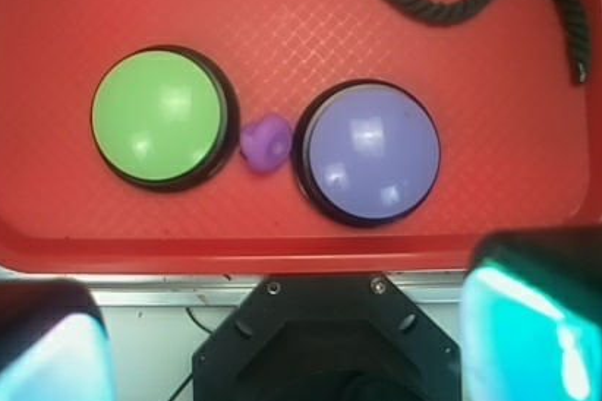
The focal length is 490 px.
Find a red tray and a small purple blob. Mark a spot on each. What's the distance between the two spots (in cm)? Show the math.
Red tray: pixel (283, 253), depth ≈ 30.6 cm
Small purple blob: pixel (264, 144), depth ≈ 30.7 cm
Gap across the image ≈ 7.0 cm
Depth gap = 30.7 − 30.6 = 0.1 cm
Total distance = √(gap across the image² + depth gap²) = √(7.0² + 0.1²) = 7.0 cm
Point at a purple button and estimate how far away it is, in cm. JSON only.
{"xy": [365, 150], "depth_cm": 28.4}
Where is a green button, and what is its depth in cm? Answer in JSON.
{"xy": [157, 116], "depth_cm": 29.2}
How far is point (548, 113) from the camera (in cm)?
32.0
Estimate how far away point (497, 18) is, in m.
0.324
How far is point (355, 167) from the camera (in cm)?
28.4
